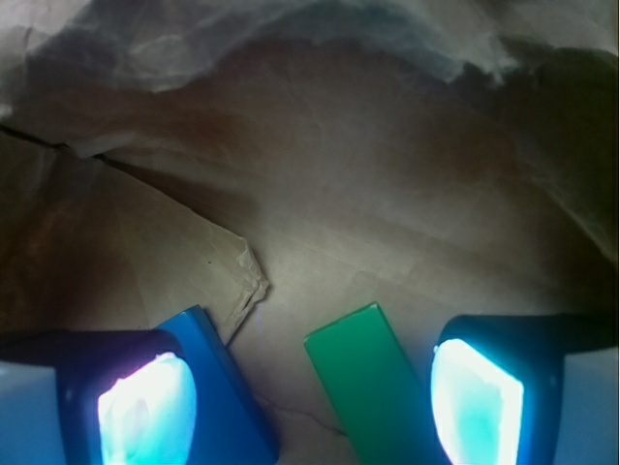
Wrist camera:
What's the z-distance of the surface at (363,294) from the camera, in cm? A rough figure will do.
12 centimetres
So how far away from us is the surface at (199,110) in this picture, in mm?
104 millimetres
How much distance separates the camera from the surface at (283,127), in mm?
106 millimetres
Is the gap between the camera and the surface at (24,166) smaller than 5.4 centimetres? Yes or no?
No
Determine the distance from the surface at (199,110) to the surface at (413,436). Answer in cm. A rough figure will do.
13 centimetres
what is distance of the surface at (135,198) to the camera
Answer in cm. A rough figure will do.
14 centimetres
